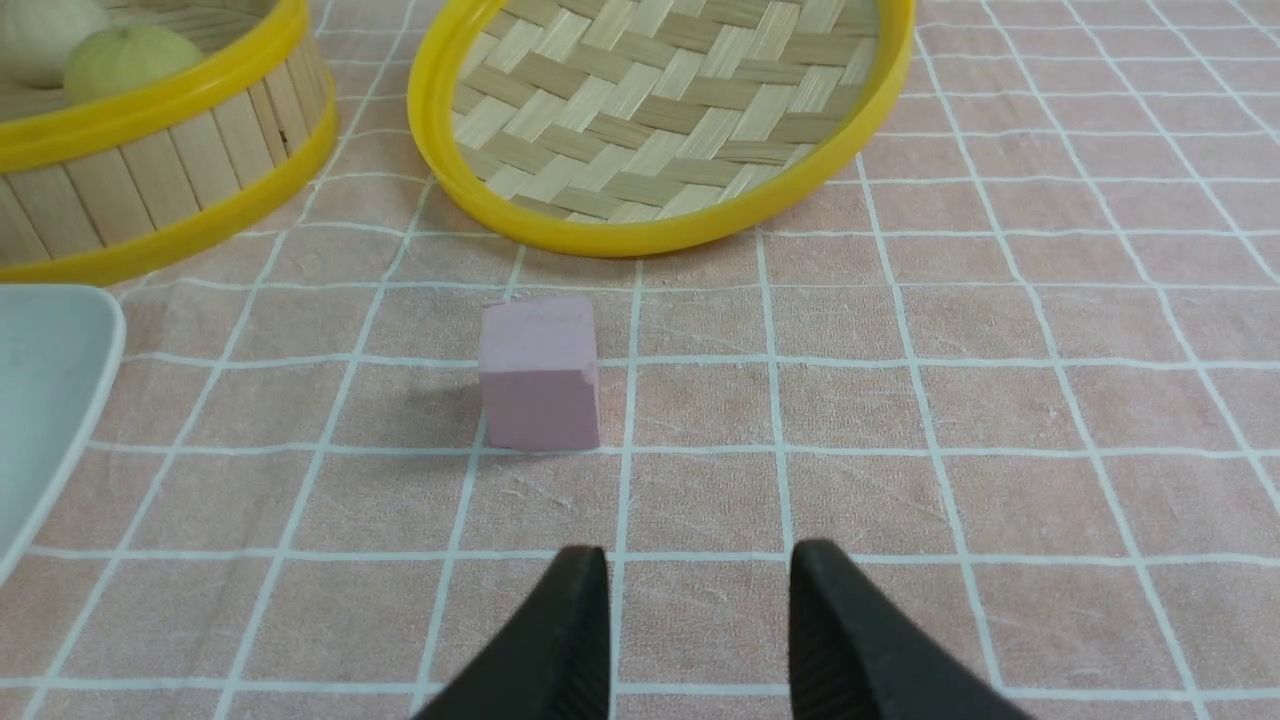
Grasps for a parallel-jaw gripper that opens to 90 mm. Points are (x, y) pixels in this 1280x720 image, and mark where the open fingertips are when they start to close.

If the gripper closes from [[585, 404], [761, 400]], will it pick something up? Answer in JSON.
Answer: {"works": false, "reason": "finger_hits_object"}

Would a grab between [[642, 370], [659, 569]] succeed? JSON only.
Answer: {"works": false, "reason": "slips"}

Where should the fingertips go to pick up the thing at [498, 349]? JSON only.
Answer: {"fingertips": [[461, 399], [635, 394]]}

